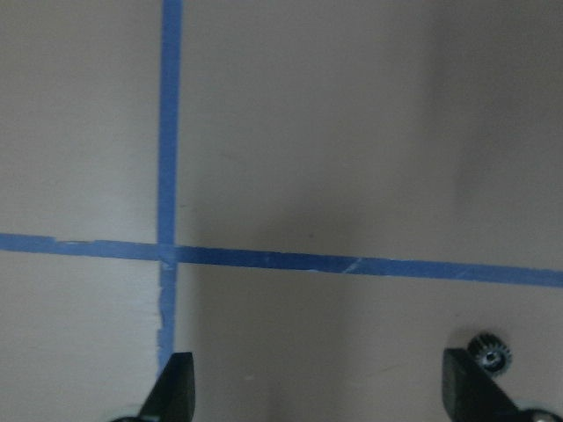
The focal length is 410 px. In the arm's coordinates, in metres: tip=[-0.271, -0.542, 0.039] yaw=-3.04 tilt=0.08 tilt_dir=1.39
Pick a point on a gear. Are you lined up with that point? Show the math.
Gear: pixel (487, 350)
Spot straight below the gripper: (309, 300)
Offset right in the picture ≈ 0.095 m
Offset up in the picture ≈ -0.027 m
Picture right, in the arm's axes = (cos(yaw), sin(yaw)) = (cos(-3.04), sin(-3.04)) = (-0.995, -0.101)
Picture up, in the arm's axes = (-sin(yaw), cos(yaw)) = (0.101, -0.995)
Move = offset right × picture right + offset up × picture up = 0.095 × (-0.995, -0.101) + (-0.027) × (0.101, -0.995) = (-0.097, 0.017) m
New position = tip + move = (-0.271, -0.542) + (-0.097, 0.017) = (-0.368, -0.525) m
Length of the move = √((-0.097)² + 0.017²) = 0.098 m
Lined up (within 0.02 m)? 0.098 ≥ 0.02, so no
